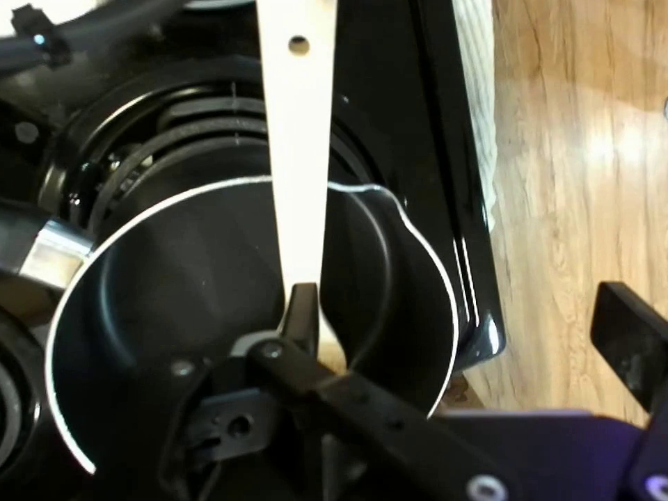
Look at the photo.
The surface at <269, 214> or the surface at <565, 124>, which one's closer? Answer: Checking the surface at <565, 124> against the surface at <269, 214>, the one with less depth is the surface at <269, 214>.
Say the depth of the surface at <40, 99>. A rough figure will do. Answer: The z-distance from the camera to the surface at <40, 99> is 11 inches.
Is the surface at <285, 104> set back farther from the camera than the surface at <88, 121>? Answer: No.
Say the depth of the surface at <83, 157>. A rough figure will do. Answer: The distance from the camera to the surface at <83, 157> is 12 inches.
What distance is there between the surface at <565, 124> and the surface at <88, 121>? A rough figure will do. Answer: The distance from the surface at <565, 124> to the surface at <88, 121> is 56 inches.
